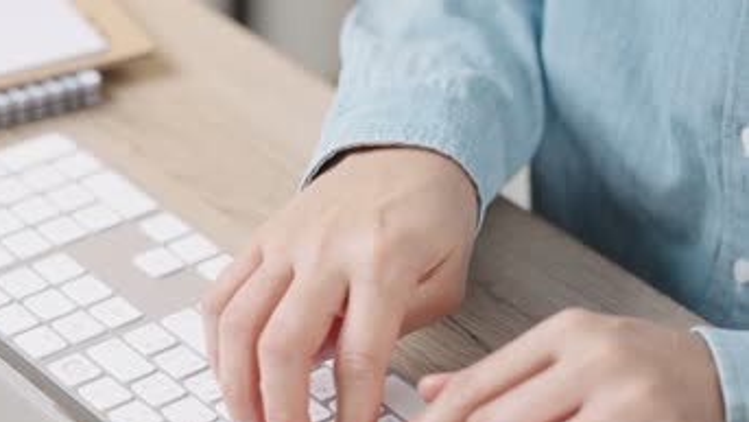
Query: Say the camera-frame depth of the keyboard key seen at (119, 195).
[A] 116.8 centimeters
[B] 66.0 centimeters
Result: [A] 116.8 centimeters
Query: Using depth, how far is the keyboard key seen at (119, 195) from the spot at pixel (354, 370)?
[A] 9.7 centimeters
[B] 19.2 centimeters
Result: [B] 19.2 centimeters
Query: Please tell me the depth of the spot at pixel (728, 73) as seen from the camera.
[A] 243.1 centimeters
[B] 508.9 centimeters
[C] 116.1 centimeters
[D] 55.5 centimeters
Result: [C] 116.1 centimeters
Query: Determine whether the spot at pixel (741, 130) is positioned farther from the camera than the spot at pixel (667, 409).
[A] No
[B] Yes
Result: [B] Yes
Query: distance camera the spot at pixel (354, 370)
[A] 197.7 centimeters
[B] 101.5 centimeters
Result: [B] 101.5 centimeters
